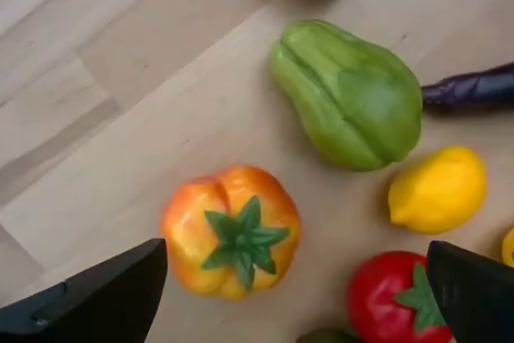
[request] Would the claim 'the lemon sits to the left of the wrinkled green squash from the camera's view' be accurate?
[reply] No.
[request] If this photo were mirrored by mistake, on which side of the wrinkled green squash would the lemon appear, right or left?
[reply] Left.
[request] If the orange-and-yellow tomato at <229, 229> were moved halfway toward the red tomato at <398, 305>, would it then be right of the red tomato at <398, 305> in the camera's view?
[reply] No.
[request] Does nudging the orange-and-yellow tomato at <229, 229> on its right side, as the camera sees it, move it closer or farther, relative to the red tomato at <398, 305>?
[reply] Farther.
